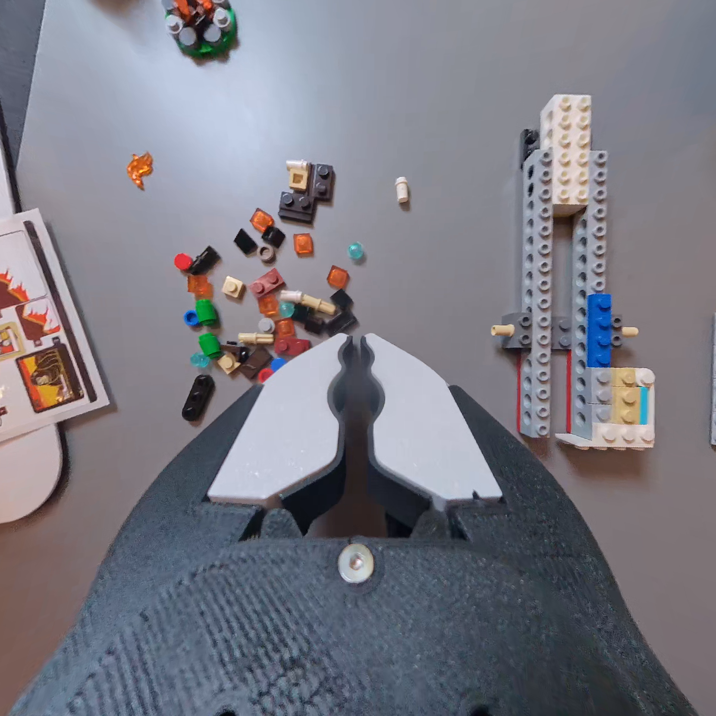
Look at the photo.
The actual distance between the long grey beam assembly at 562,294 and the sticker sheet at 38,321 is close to 251 millimeters.
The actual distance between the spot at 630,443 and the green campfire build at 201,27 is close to 269 millimeters.
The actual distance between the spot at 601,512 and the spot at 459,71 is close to 227 millimeters.
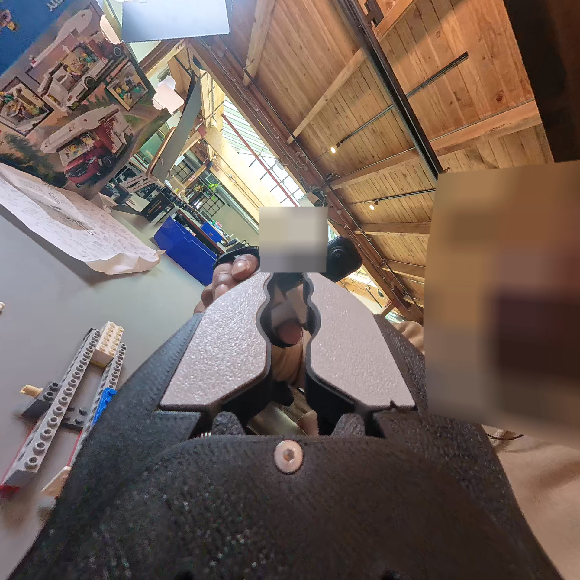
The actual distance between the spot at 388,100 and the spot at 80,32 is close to 3567 millimeters.
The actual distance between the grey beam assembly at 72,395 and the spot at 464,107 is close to 3424 millimeters.
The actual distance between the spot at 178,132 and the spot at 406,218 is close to 4297 millimeters.
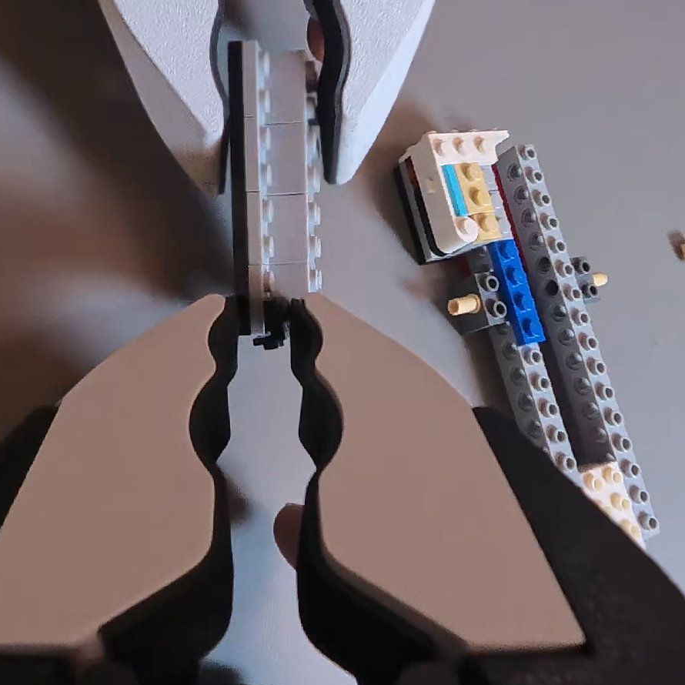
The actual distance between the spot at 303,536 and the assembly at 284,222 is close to 85 millimeters.
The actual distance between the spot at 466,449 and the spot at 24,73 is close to 143 millimeters.
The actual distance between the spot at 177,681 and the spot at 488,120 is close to 199 millimeters.
